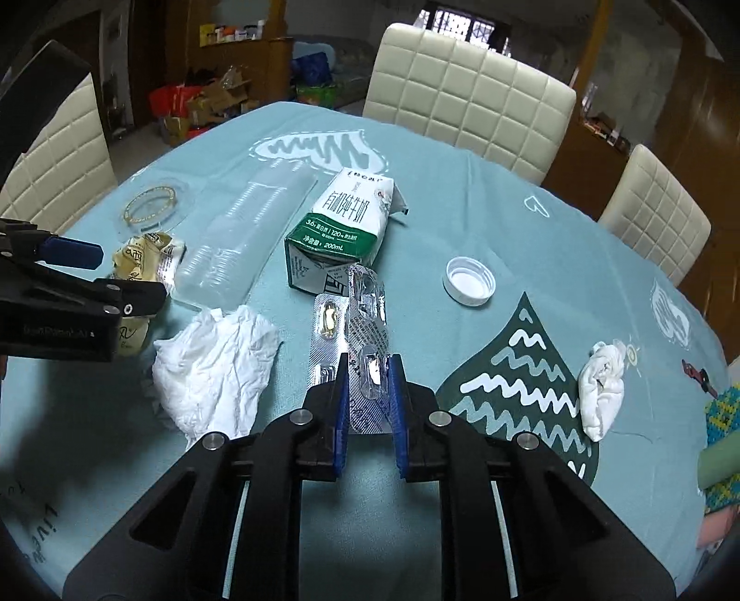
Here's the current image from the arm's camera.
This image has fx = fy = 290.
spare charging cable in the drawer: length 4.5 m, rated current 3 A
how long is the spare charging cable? The spare charging cable is 4.5 m long.
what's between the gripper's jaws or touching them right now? a silver blister pack
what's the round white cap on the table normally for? It's normally used to close a bottle or jar.
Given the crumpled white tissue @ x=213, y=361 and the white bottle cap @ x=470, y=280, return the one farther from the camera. For the crumpled white tissue @ x=213, y=361 versus the white bottle cap @ x=470, y=280, the deeper object is the white bottle cap.
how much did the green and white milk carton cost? Can't tell the price from the photo.
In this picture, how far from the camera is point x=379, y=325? The depth of point x=379, y=325 is 12.2 centimeters.
